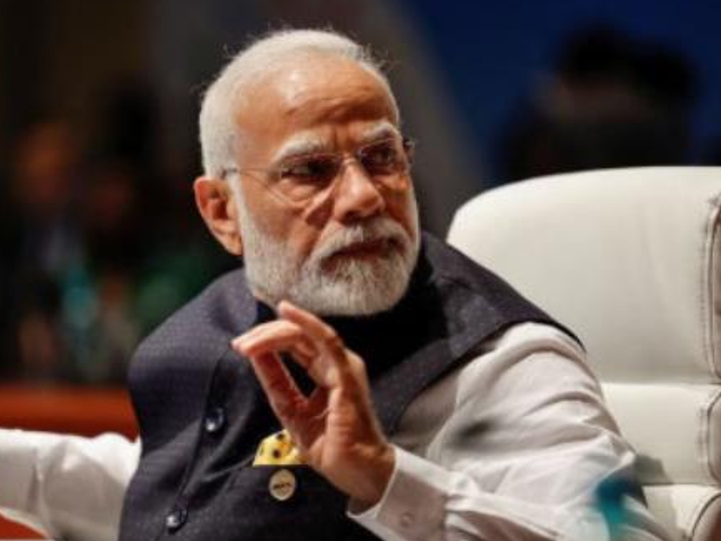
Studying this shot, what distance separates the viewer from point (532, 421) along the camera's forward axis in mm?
4217

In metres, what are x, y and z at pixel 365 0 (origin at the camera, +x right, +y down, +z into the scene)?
(0.02, -0.95, 12.52)

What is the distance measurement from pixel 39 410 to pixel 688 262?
4348mm

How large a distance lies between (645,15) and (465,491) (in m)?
7.54

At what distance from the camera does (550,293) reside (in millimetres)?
4948

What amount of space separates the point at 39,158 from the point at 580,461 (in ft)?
24.8

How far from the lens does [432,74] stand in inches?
479

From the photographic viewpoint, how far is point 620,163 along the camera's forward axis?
994 centimetres

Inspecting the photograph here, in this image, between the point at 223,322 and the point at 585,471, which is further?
the point at 223,322

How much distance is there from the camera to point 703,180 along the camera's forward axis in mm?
4645

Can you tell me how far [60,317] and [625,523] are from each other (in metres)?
7.21

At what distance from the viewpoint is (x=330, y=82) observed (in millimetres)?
4562

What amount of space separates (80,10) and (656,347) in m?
10.6

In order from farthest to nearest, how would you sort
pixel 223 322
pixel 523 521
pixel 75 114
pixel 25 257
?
pixel 75 114
pixel 25 257
pixel 223 322
pixel 523 521

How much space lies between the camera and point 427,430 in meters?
4.47

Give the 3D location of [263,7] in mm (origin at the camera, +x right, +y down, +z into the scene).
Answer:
(-353, -962, 13029)

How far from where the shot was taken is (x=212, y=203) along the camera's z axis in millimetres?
5002

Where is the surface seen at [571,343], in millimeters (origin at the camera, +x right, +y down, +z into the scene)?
(262, 91, 4417)

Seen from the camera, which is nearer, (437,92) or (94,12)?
(437,92)

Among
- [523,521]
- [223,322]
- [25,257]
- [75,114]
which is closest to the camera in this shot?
[523,521]

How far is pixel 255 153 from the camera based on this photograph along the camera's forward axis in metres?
4.69

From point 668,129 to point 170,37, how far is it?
3.71 m

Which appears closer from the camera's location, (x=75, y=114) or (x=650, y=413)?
(x=650, y=413)
